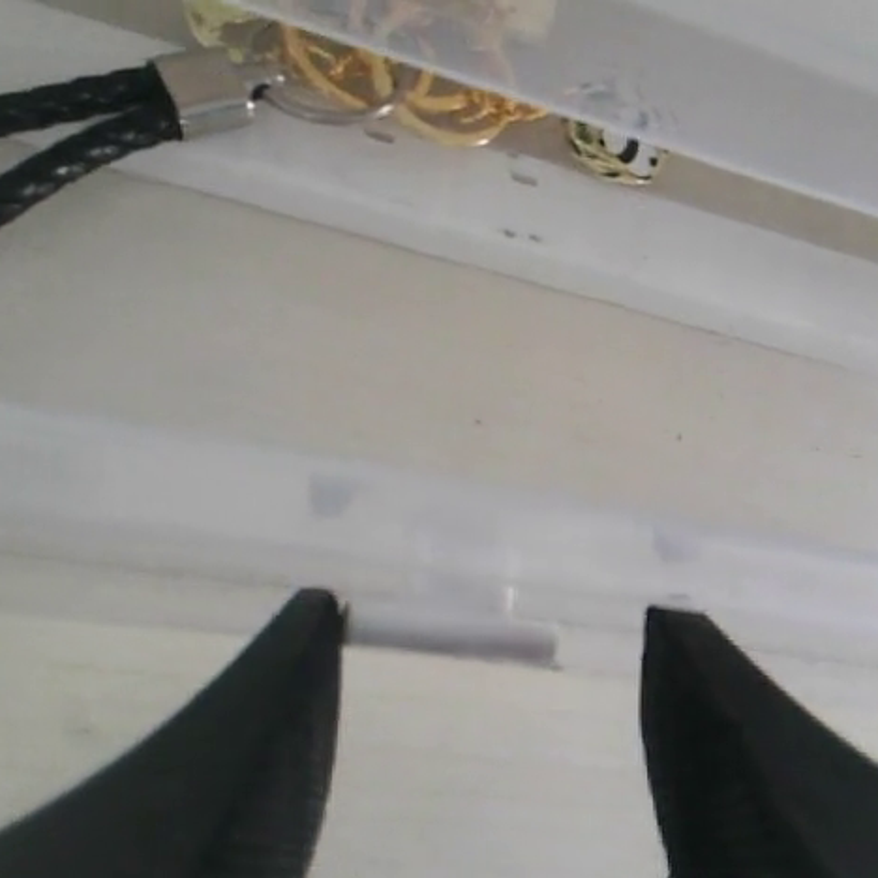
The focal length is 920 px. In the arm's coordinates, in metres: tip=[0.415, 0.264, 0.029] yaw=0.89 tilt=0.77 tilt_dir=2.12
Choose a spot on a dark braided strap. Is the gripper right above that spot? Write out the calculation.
Dark braided strap: pixel (62, 166)
Where the gripper would land: (430, 680)
Error right in the image ≈ -0.069 m
Error up in the image ≈ 0.080 m
Image right, in the arm's axes = (cos(yaw), sin(yaw)) = (cos(0.89), sin(0.89)) = (0.629, 0.777)
Image up, in the arm's axes = (-sin(yaw), cos(yaw)) = (-0.777, 0.629)
Move = error right × image right + error up × image up = -0.069 × (0.629, 0.777) + 0.080 × (-0.777, 0.629) = (-0.106, -0.003) m
Goal = tip + move = (0.415, 0.264) + (-0.106, -0.003) = (0.309, 0.261) m
Length of the move = √((-0.106)² + (-0.003)²) = 0.106 m
Lined up (within 0.02 m)? 0.106 ≥ 0.02, so no
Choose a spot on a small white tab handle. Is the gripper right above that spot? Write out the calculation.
Small white tab handle: pixel (451, 640)
Where the gripper would land: (430, 680)
Error right in the image ≈ 0.004 m
Error up in the image ≈ 0.007 m
Image right, in the arm's axes = (cos(yaw), sin(yaw)) = (cos(0.89), sin(0.89)) = (0.629, 0.777)
Image up, in the arm's axes = (-sin(yaw), cos(yaw)) = (-0.777, 0.629)
Move = error right × image right + error up × image up = 0.004 × (0.629, 0.777) + 0.007 × (-0.777, 0.629) = (-0.003, 0.008) m
Goal = tip + move = (0.415, 0.264) + (-0.003, 0.008) = (0.412, 0.272) m
Length of the move = √((-0.003)² + 0.008²) = 0.009 m
Lined up (within 0.02 m)? 0.009 < 0.02, so yes
